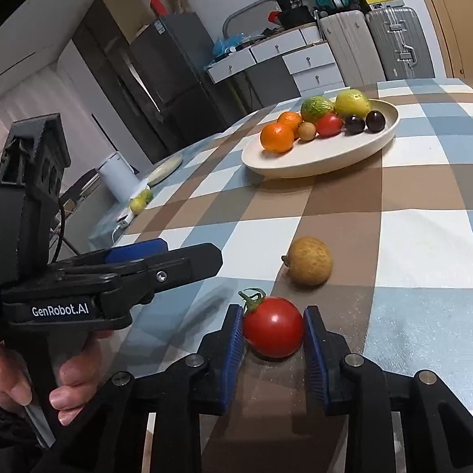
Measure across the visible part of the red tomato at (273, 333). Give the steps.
Real span ≈ 3.1 cm
Edges: (270, 296), (276, 358)
Span in the image = √((276 - 270)² + (358 - 296)²) = 62 px
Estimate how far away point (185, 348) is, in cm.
15.2
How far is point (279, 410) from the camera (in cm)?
10.2
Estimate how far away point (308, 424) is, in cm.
9.3
